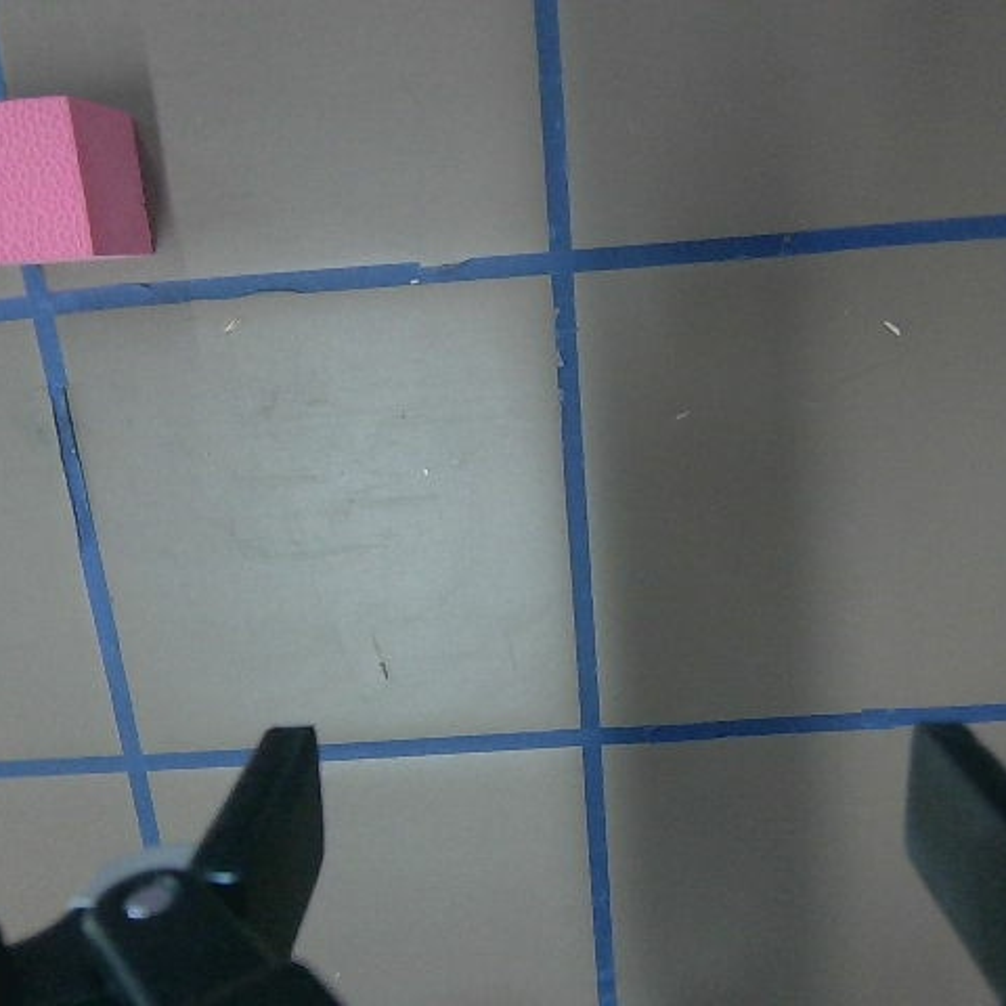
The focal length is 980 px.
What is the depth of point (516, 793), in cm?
50.6
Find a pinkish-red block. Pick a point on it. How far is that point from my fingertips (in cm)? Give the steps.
Where the fingertips would meet: at (614, 737), depth ≈ 15.9 cm
Pinkish-red block: at (34, 177), depth ≈ 36.9 cm
Ahead = object depth - fingertip depth = 36.9 - 15.9 = 21.0 cm
Right of the fingertips ≈ -20.3 cm
Down from the fingertips ≈ -16.0 cm
Straight-line distance = √(ahead² + right² + down²) = √(21.0² + (-20.3)² + (-16.0)²) = 33.3 cm
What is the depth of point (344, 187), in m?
0.423
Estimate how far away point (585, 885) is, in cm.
52.1
